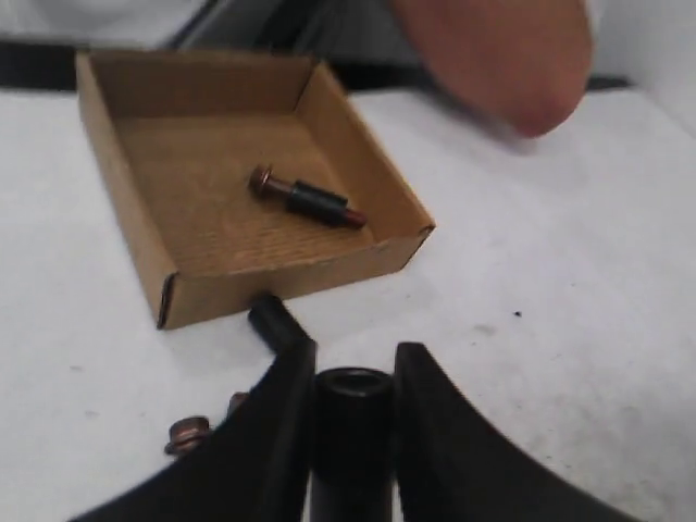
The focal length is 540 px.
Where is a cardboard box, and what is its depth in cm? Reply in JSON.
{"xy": [179, 124], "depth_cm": 34.9}
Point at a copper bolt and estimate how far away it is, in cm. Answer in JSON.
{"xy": [189, 432], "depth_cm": 21.8}
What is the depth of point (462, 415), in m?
0.09
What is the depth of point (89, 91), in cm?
29.0
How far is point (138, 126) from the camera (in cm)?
33.4
